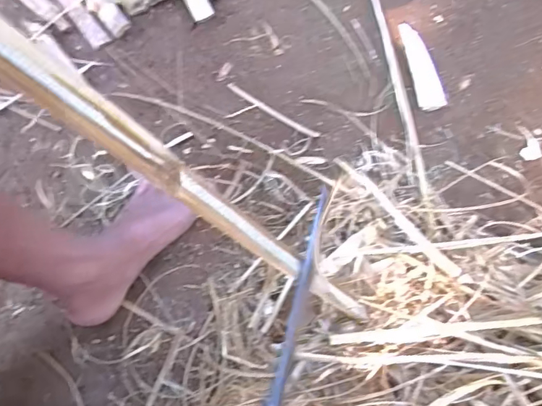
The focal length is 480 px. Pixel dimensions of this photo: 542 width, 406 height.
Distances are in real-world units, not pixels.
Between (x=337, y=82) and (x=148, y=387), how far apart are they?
52.5cm

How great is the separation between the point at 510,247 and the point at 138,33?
66.4 cm

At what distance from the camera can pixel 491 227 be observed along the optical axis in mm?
669

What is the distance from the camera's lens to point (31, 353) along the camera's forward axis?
578 mm

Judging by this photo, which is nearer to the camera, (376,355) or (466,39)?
(376,355)

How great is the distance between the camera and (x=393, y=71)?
762mm

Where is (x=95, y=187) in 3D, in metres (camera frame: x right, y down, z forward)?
(-0.242, -0.021, 0.657)

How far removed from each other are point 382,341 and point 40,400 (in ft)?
1.342

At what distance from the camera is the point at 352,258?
62.7 cm

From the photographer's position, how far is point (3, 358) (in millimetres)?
579

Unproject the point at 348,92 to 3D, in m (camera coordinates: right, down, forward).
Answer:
(0.124, -0.176, 0.761)

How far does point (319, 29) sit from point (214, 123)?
257mm

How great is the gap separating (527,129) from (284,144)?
38.0cm

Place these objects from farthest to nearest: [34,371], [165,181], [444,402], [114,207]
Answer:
1. [114,207]
2. [34,371]
3. [444,402]
4. [165,181]

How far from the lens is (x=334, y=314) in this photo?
0.617 m

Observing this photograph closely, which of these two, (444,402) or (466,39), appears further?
(466,39)

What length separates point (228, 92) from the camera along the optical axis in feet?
2.494

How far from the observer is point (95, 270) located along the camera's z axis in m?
0.524

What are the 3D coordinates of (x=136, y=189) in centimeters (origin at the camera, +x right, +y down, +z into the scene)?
(-18.0, -1.9, 64.0)

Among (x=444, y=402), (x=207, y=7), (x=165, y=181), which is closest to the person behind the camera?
(x=165, y=181)

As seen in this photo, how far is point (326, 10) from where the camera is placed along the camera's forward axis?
810mm

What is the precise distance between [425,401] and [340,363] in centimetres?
10.1
